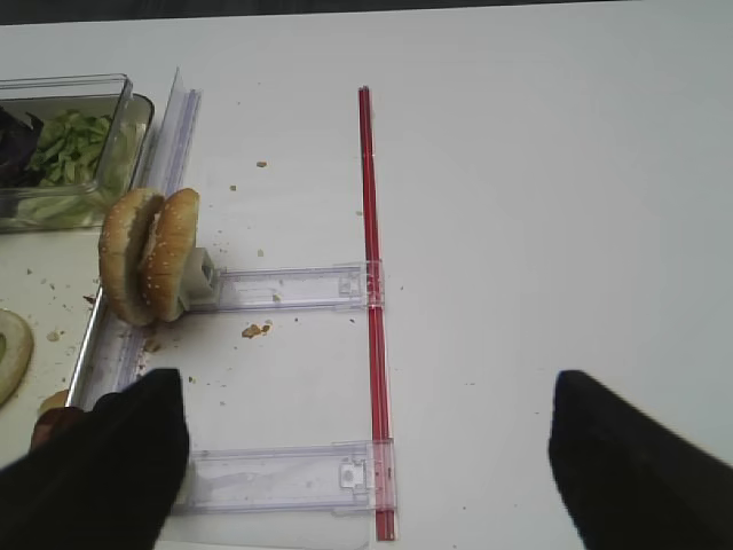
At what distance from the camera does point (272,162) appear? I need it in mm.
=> 472 millimetres
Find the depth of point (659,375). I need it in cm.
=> 35.3 centimetres
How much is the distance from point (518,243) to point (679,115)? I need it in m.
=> 0.202 metres
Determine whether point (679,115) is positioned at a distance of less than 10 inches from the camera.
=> no
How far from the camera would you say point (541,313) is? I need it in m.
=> 0.381 metres
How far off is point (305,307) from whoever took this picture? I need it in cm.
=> 39.1 centimetres
